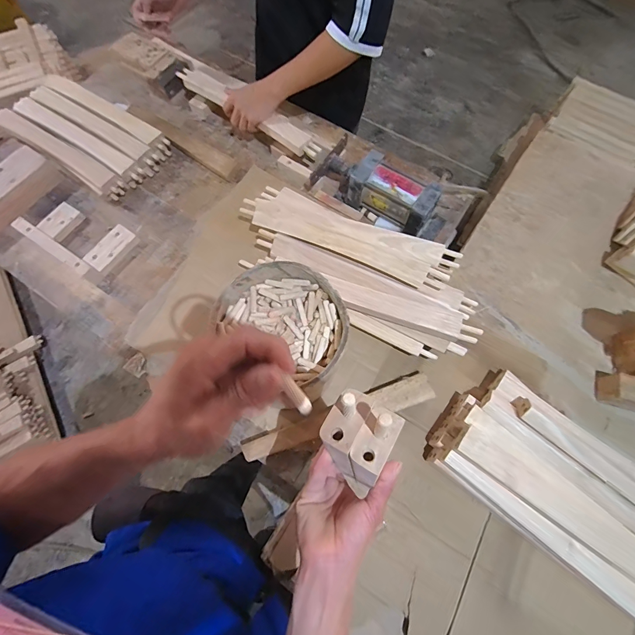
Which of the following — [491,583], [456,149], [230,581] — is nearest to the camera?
[230,581]

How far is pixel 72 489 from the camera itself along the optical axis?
292 mm

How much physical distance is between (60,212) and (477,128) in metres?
1.900

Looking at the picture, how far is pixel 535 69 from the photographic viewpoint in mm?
1867

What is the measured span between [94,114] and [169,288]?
0.529 metres

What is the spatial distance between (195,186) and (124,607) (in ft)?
2.637

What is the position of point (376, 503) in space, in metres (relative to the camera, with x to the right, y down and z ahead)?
(0.064, 0.201, 0.374)

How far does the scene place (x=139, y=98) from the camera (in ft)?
3.063

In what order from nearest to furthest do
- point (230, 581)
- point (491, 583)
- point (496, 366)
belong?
point (230, 581), point (491, 583), point (496, 366)

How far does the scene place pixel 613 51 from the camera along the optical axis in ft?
6.278

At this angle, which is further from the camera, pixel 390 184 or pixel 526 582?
pixel 390 184

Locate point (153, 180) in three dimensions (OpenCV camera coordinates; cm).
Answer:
(-40.2, -33.6, 84.8)

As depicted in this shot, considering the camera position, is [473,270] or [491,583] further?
[473,270]

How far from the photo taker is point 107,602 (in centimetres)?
26.1

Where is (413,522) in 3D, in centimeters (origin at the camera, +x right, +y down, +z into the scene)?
(16.5, 35.3, 59.4)

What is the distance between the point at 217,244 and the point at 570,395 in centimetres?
79.8

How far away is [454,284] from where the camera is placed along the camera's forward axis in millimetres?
734

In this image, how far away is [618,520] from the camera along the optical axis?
0.522m

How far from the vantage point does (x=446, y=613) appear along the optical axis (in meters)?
0.549

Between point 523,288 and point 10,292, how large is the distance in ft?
6.782

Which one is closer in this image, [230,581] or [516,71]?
[230,581]

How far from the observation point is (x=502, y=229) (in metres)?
0.806

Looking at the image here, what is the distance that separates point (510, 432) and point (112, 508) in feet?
2.227
